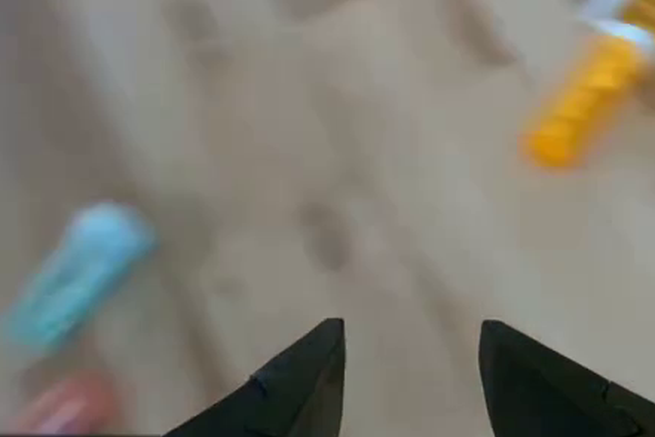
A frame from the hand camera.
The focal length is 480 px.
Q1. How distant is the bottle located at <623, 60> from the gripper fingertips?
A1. The gap is 0.169 metres.

